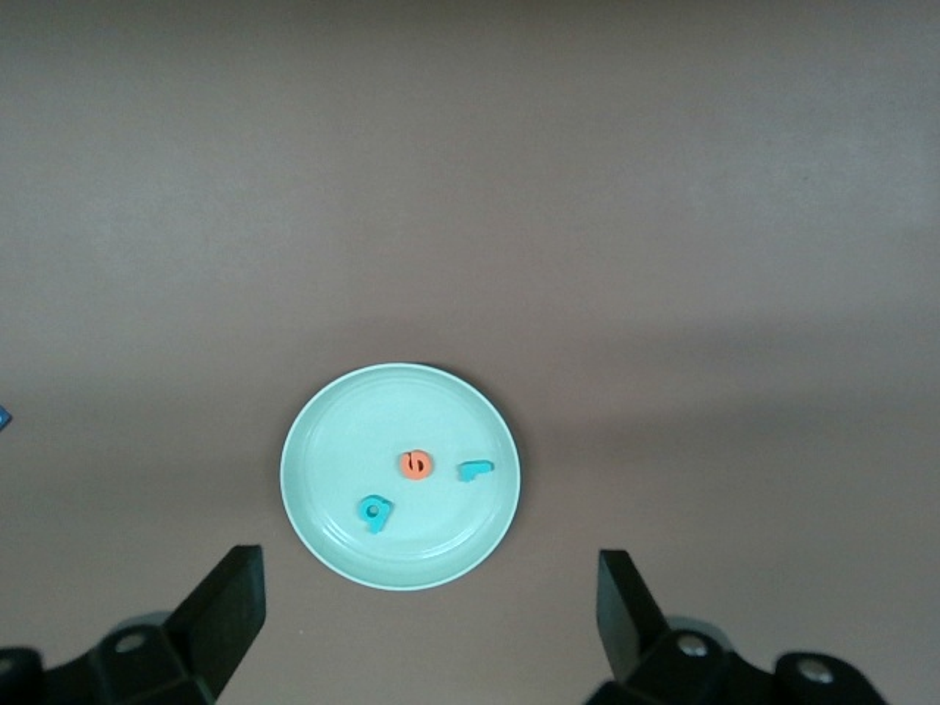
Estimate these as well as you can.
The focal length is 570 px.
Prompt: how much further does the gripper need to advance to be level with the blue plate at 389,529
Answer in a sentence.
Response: Along the gripper's pointing direction, the blue plate at 389,529 lies ahead of the fingertips by 32.1 cm.

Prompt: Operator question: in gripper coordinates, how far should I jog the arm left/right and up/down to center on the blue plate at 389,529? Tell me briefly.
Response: Move 6.0 cm left and 13.1 cm down.

